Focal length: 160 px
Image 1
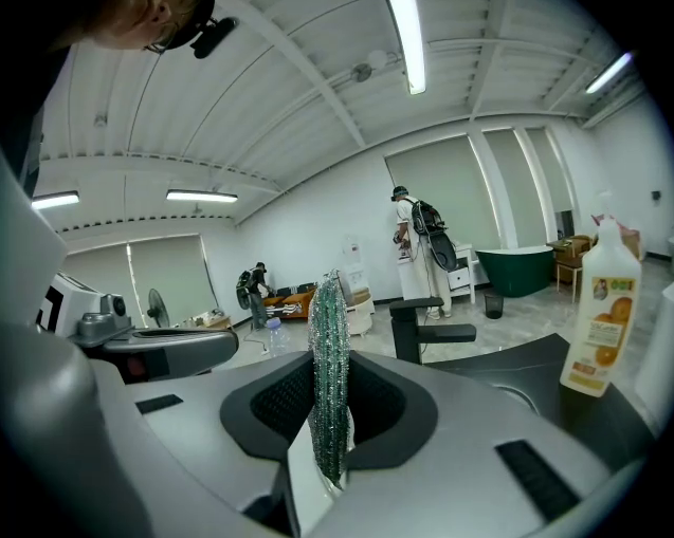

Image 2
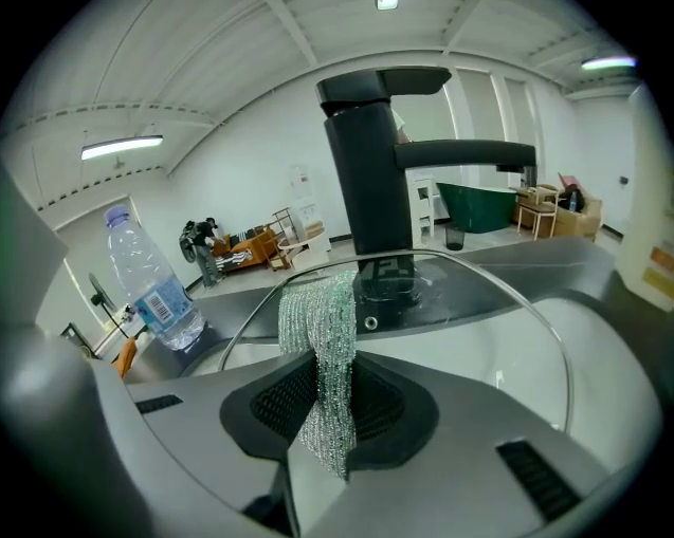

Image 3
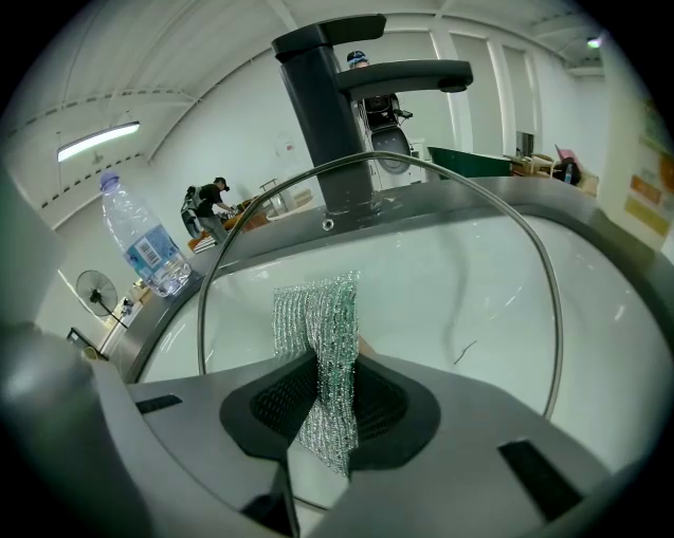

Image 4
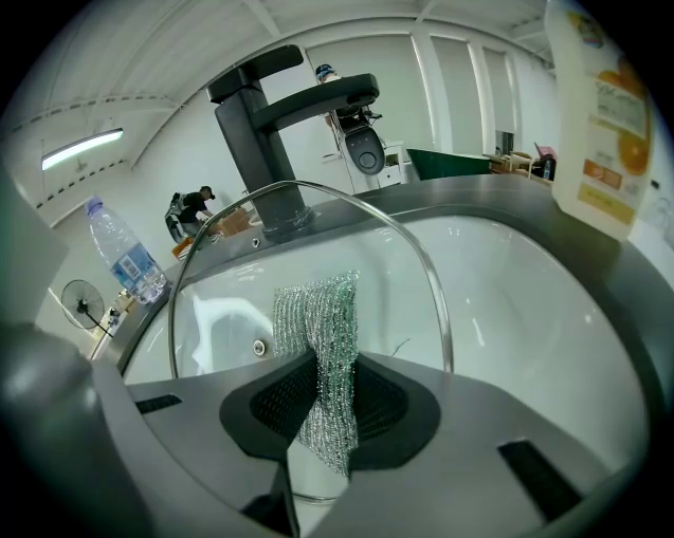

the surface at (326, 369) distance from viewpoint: 0.1 meters
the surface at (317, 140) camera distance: 1.9 meters
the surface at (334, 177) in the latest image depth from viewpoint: 1.8 meters
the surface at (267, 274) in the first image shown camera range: 3.8 meters
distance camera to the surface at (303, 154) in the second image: 2.1 meters
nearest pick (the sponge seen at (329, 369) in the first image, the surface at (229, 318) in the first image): the sponge seen at (329, 369) in the first image
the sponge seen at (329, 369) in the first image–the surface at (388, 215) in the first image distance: 2.8 meters
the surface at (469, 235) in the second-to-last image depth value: 0.1 meters
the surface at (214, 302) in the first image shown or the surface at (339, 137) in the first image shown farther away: the surface at (214, 302) in the first image shown
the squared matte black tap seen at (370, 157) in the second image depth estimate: 0.1 meters
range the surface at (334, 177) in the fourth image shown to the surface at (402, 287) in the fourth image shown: 2.0 meters
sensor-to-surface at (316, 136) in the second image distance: 2.0 meters
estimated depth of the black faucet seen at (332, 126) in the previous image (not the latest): 0.1 meters
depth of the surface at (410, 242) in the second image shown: 0.1 meters
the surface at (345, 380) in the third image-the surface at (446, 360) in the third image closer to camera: the surface at (345, 380) in the third image
